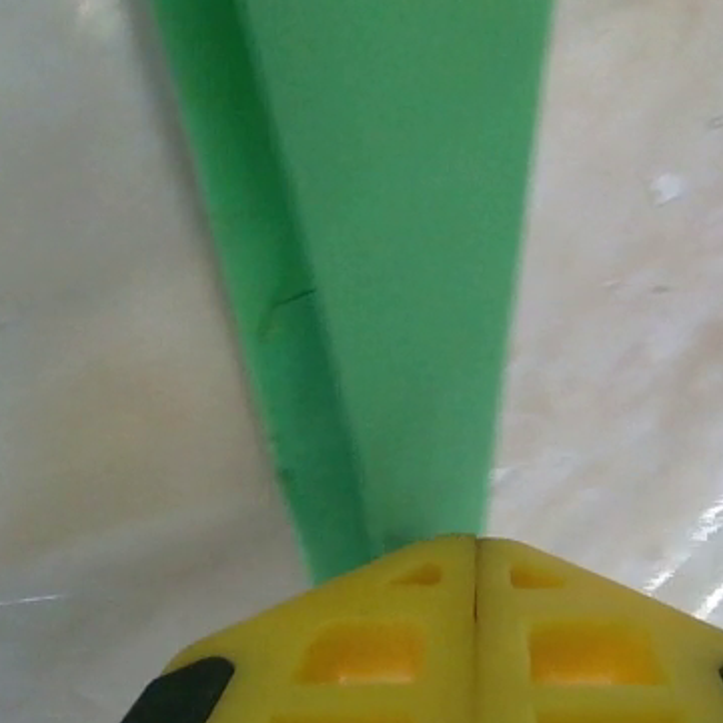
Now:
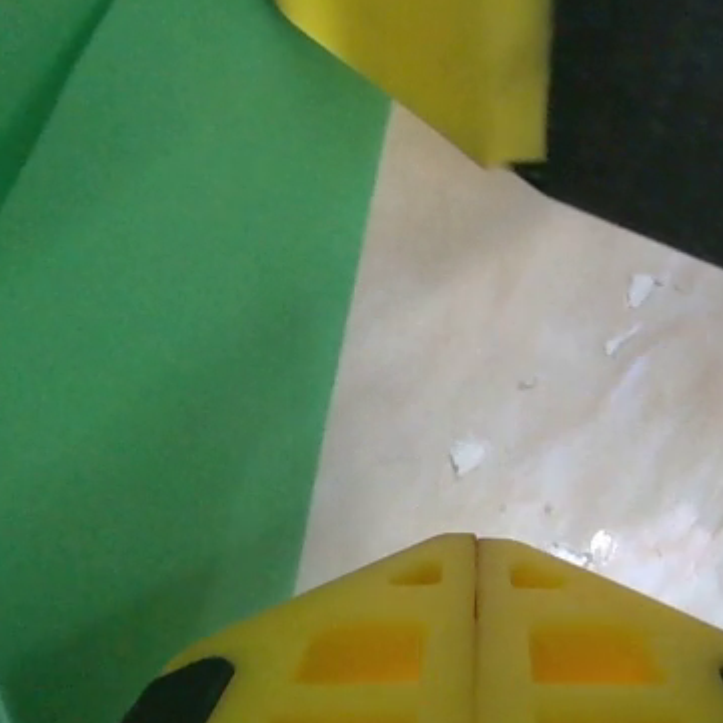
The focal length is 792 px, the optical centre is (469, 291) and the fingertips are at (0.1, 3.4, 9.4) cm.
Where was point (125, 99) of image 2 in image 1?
out of view
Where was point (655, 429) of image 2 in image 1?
out of view
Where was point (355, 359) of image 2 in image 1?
[561, 66]
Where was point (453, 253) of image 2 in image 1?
out of view
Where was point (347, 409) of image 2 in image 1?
[556, 113]
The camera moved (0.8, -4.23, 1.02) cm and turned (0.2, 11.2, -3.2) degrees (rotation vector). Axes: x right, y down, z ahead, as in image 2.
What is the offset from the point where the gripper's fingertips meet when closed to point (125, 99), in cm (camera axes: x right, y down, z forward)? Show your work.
In image 1: out of view, so can't triangulate
Estimated depth ~ 7.7 cm
Right of the camera = (x - centre x) * depth / focal length = (125 - 469) * 7.7 / 792 = -3.3 cm
Down from the camera = (y - centre y) * depth / focal length = (99 - 291) * 7.7 / 792 = -1.9 cm
From the fingertips = (right, down, depth) - fingertips = (-3.3, -1.9, 7.7) - (0.1, 3.4, 9.4) = (-3.4, -5.3, -1.7) cm
Would the fingertips close on that exact spot? no
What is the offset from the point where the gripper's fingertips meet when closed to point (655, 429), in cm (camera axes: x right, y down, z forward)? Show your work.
In image 1: out of view, so can't triangulate
Estimated depth ~ 16.6 cm
Right of the camera = (x - centre x) * depth / focal length = (655 - 469) * 16.6 / 792 = 3.9 cm
Down from the camera = (y - centre y) * depth / focal length = (429 - 291) * 16.6 / 792 = 2.9 cm
From the fingertips = (right, down, depth) - fingertips = (3.9, 2.9, 16.6) - (0.1, 3.4, 9.4) = (3.8, -0.5, 7.2) cm
Would the fingertips close on that exact spot? no
